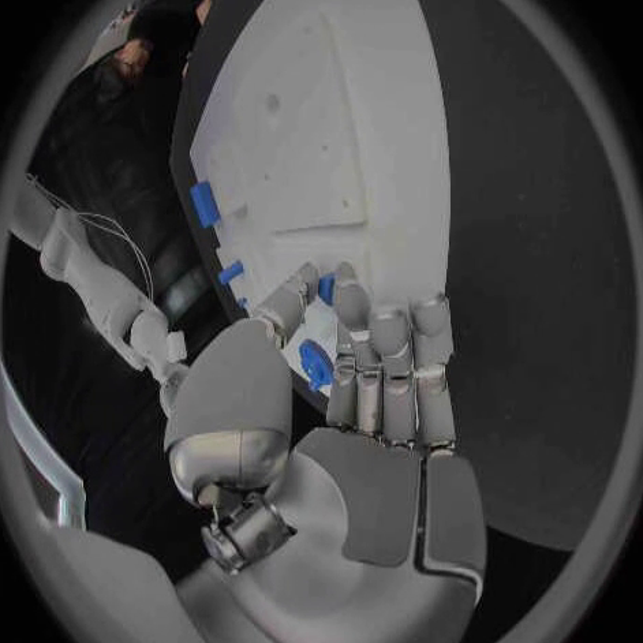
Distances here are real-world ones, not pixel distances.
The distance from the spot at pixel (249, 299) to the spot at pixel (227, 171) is 183 mm.
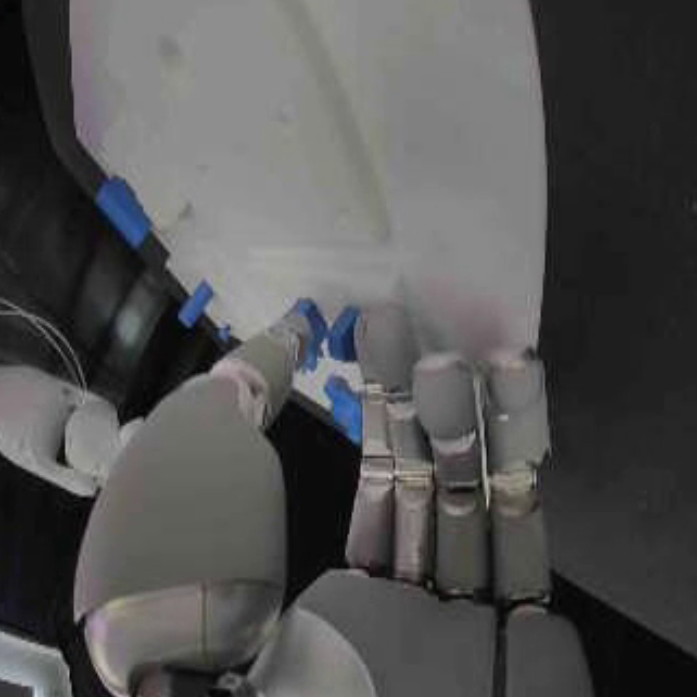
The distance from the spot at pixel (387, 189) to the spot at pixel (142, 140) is 167 mm.
